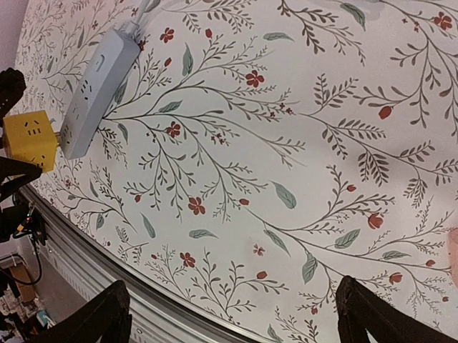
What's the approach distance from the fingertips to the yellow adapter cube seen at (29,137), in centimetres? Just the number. 14.1
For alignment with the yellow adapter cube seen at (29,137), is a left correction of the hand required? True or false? True
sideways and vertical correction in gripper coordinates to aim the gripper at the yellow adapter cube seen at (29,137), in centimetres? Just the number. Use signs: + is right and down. (-22.2, -3.3)
